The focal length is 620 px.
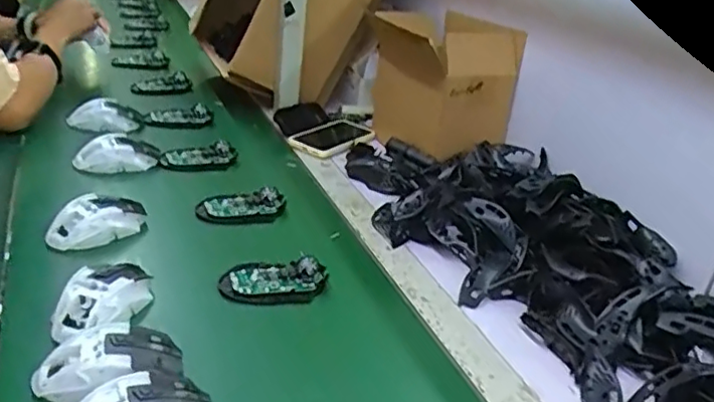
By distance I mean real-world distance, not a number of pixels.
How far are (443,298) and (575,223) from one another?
19.3 centimetres

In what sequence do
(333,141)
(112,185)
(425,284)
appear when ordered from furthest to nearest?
(333,141), (112,185), (425,284)

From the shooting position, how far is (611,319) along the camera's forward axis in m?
0.66

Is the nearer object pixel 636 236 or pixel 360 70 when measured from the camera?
pixel 636 236

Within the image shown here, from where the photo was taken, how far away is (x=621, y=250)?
74.5 cm

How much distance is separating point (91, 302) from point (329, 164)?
0.49 m

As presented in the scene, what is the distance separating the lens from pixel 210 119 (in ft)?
3.73

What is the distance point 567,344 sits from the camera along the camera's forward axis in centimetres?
63.7

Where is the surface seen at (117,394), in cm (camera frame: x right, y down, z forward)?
(-18.6, 15.0, 48.3)

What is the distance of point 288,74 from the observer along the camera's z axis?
111.9 cm

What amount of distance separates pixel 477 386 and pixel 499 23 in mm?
589

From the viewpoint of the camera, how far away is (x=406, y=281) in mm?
733

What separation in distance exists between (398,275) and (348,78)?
0.60 m

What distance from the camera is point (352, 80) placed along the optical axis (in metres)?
1.25

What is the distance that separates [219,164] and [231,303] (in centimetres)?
34.9

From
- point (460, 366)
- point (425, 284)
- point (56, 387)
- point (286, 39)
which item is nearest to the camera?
point (56, 387)

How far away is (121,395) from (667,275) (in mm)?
572

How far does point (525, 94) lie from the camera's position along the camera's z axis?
970 mm

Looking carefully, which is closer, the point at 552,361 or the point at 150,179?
the point at 552,361

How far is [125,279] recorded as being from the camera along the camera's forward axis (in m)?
0.62

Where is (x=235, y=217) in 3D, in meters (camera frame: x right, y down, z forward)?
(-0.161, 0.022, 0.826)

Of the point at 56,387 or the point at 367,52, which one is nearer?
the point at 56,387

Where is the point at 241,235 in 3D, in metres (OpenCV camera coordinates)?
(-0.146, 0.044, 0.790)
